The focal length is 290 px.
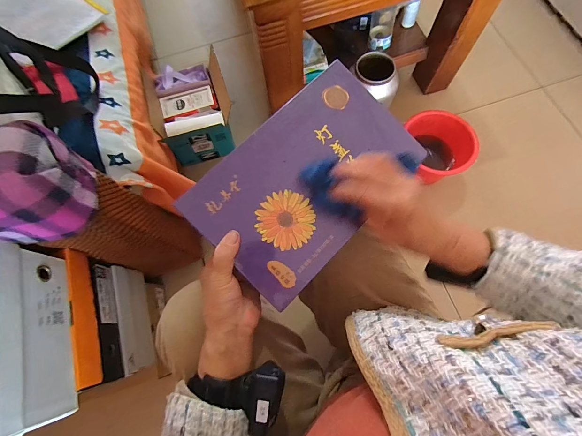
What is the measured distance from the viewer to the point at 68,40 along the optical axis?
597 millimetres

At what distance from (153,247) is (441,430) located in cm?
53.9

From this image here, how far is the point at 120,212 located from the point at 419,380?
1.511 feet

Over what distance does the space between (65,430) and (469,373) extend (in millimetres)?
1156

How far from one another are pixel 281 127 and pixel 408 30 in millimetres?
840

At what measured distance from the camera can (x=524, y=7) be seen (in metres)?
1.030

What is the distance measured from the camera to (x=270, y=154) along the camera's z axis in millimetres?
353

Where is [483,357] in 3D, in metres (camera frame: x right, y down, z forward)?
(0.142, 0.103, 0.213)

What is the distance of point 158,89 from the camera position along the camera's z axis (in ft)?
2.803

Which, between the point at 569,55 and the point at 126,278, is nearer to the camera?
the point at 126,278

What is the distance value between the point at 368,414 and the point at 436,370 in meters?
0.085

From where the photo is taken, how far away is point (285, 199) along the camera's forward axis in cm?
35.0

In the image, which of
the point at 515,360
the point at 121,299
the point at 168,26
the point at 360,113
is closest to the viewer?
the point at 515,360

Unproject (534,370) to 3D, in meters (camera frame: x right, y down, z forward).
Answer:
(0.159, 0.100, 0.189)

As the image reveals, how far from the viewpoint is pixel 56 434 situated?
2.740 feet

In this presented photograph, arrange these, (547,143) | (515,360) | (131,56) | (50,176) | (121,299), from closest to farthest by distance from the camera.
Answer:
(515,360)
(50,176)
(121,299)
(131,56)
(547,143)

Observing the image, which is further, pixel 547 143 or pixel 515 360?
pixel 547 143

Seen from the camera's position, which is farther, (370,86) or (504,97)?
(504,97)

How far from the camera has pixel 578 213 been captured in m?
0.833

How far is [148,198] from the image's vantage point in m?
0.563

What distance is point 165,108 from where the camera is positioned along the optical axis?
2.764 ft

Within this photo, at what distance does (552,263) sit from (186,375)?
0.420 m

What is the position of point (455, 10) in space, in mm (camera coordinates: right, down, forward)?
(436, -551, 764)
